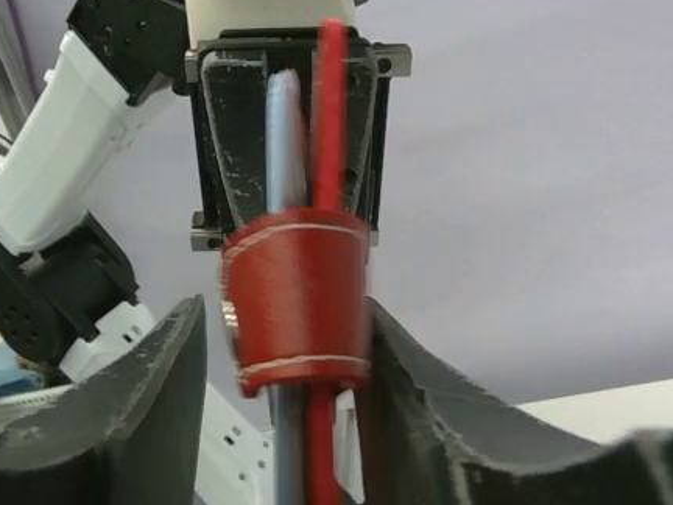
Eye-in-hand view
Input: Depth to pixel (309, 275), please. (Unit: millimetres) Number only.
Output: 111
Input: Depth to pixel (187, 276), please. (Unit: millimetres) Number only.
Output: 780
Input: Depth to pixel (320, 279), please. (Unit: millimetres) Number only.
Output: 111
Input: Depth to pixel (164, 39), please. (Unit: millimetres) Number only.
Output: 312
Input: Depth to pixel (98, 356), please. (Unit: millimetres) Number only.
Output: 460
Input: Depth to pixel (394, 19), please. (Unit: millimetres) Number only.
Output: 656
